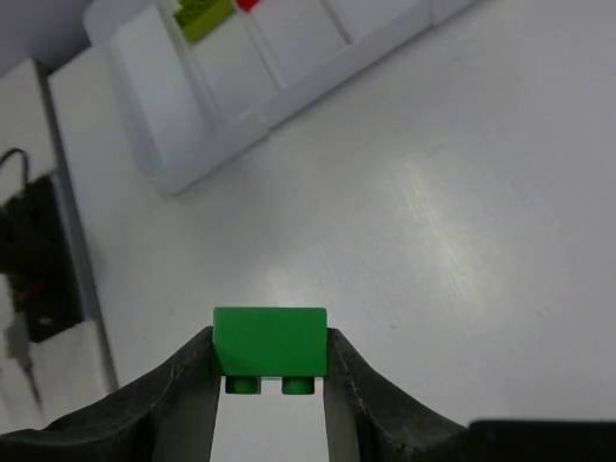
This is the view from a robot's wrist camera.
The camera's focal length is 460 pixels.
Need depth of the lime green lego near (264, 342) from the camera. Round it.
~13 centimeters.
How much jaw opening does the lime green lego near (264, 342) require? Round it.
~2 centimeters.
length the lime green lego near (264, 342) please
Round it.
~3 centimeters.
